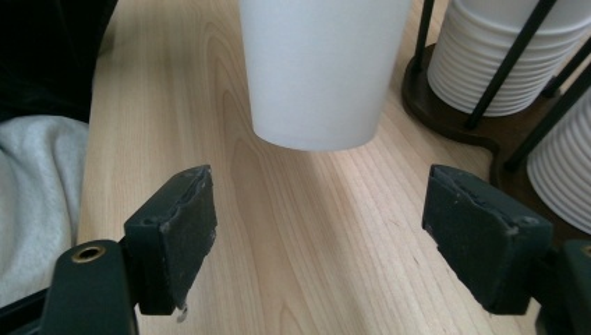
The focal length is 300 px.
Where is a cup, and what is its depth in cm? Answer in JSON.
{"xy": [321, 45], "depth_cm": 9.5}
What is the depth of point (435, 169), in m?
0.092
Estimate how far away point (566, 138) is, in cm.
15.3
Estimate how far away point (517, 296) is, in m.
0.068
